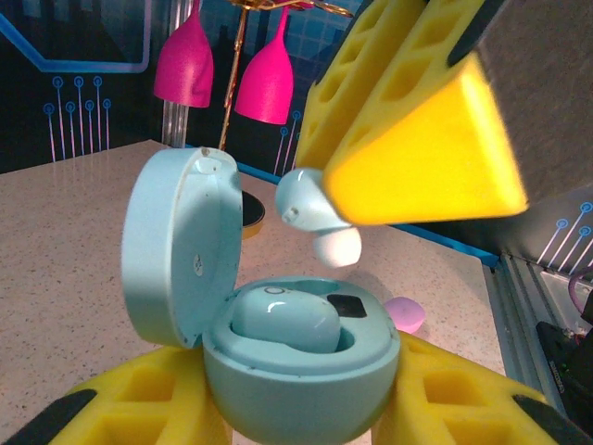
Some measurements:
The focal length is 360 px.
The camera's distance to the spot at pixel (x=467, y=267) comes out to 587 mm.
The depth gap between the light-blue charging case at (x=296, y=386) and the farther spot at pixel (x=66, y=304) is 279 mm.
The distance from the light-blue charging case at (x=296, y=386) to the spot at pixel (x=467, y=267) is 603 mm.
